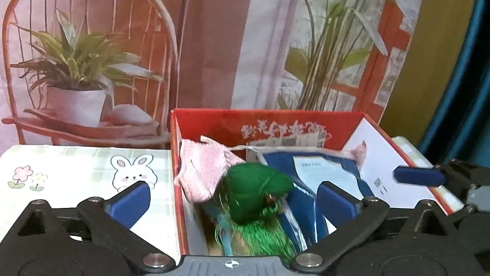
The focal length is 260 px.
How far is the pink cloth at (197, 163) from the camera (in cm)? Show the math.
Physical size: about 5.5 cm
Edges: (180, 147), (218, 182)
Size in the image = sqrt((218 - 180)^2 + (182 - 147)^2) = 52 px
Distance from the camera = focal length * physical size / size in the image = 260 * 5.5 / 52 = 27.5 cm
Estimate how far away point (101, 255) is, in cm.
5.7
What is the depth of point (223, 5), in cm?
40.5
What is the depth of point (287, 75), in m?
0.49
